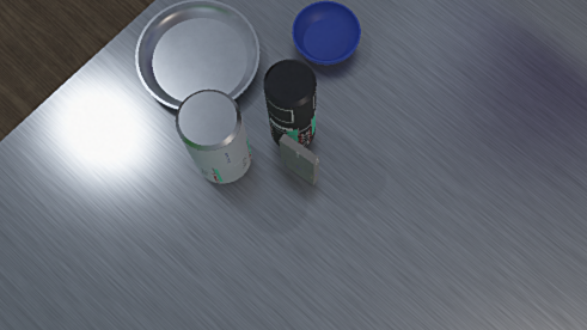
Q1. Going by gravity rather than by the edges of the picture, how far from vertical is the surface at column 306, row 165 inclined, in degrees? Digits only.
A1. 1

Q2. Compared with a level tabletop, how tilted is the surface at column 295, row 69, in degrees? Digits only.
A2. 1

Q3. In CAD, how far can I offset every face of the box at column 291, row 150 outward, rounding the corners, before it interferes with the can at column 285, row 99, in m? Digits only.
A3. 0.007

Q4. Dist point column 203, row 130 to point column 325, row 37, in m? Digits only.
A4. 0.241

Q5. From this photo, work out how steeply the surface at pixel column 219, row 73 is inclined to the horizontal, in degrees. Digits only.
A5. 0

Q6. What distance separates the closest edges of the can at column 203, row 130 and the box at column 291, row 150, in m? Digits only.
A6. 0.036

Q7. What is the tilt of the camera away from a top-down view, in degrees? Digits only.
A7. 18

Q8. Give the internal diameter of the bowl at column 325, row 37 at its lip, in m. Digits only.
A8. 0.079

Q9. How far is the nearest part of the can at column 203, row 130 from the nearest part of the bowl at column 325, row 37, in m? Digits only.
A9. 0.121

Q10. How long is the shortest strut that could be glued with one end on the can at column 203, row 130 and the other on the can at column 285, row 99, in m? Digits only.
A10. 0.029

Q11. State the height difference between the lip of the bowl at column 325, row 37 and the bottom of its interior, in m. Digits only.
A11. 0.020

